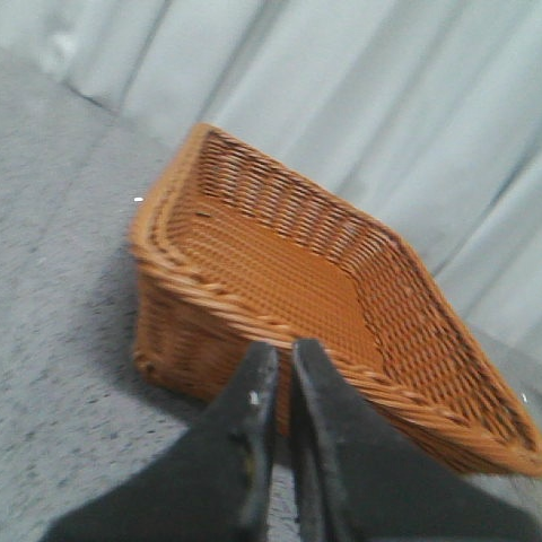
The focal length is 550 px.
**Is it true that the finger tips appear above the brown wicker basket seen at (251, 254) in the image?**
no

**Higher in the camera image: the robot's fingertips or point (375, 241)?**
point (375, 241)

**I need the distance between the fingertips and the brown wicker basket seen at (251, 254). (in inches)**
13.5 in

